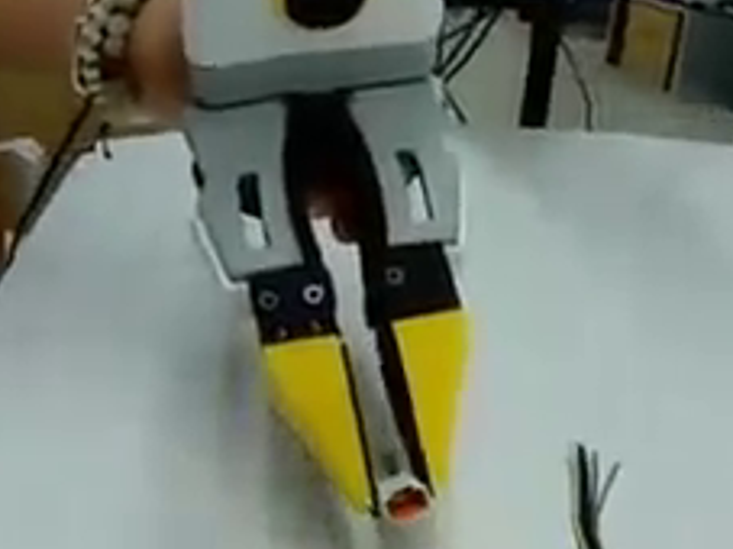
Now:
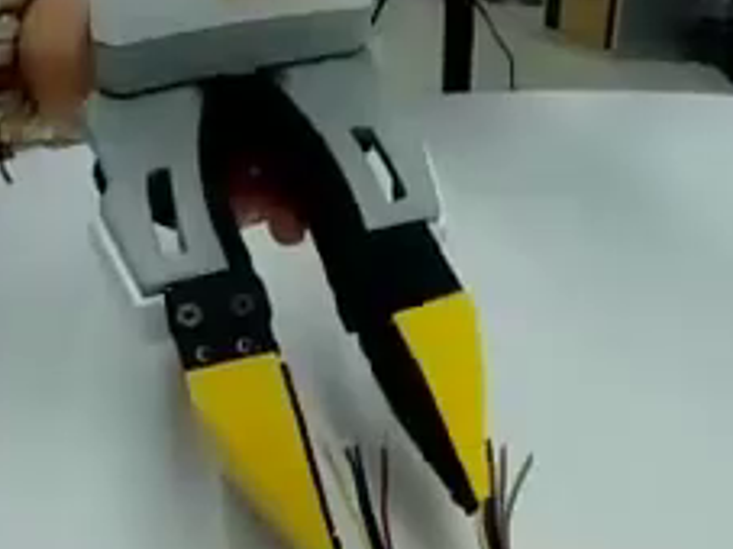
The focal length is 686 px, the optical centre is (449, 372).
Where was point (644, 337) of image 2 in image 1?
[709, 371]
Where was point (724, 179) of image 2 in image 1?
out of view
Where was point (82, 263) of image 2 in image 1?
[190, 245]
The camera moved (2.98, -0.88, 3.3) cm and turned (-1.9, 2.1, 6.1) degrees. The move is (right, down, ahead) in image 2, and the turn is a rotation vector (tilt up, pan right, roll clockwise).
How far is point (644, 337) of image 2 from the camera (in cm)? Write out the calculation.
Match in image 1: (709, 371)
Lens distortion: too large to triangulate
Depth by eye ~ 29.7 cm
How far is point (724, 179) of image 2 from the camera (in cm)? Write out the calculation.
Match in image 1: out of view, so can't triangulate
Depth by eye ~ 47.4 cm
